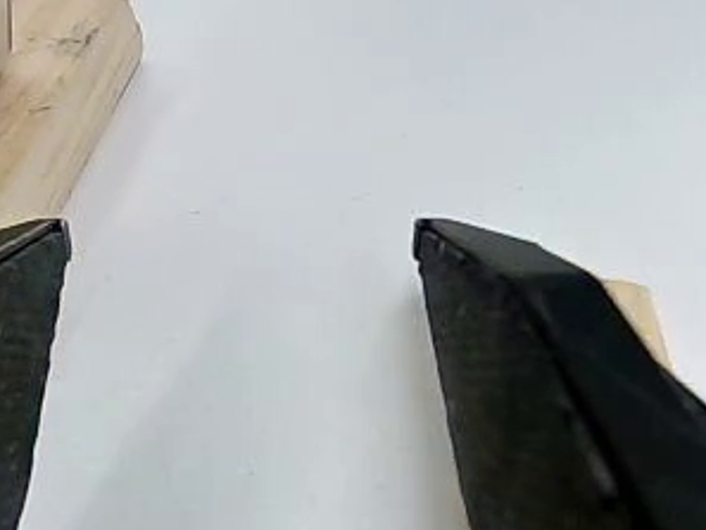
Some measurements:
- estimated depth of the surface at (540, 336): 0.069m
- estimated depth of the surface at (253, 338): 0.156m
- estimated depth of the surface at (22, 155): 0.140m
